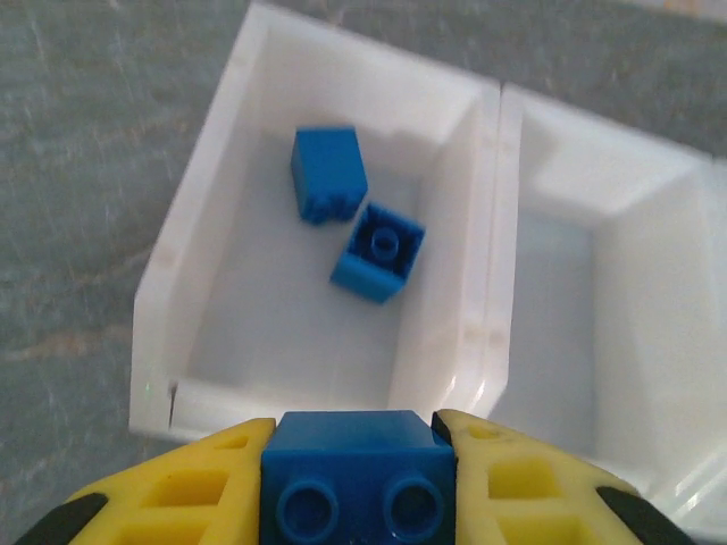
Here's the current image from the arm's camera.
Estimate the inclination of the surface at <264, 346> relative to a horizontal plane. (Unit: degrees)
1
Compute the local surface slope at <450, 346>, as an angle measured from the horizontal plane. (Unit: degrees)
86
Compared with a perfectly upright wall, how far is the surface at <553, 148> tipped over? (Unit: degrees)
3
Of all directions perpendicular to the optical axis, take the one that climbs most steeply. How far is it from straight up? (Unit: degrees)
66
